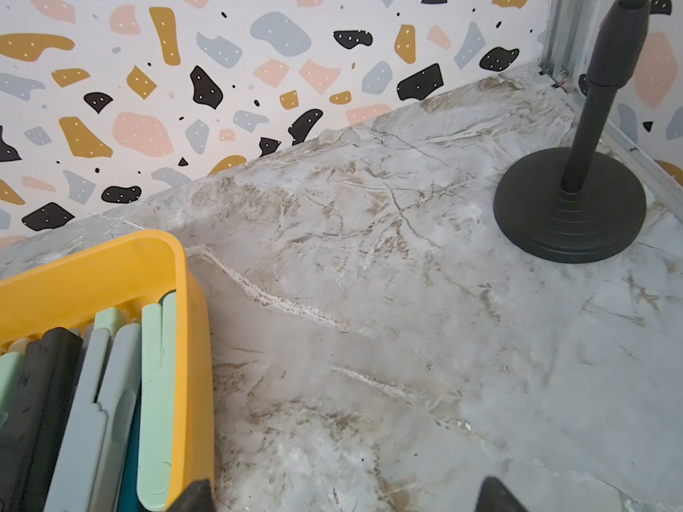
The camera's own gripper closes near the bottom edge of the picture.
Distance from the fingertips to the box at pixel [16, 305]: 38.5 centimeters.
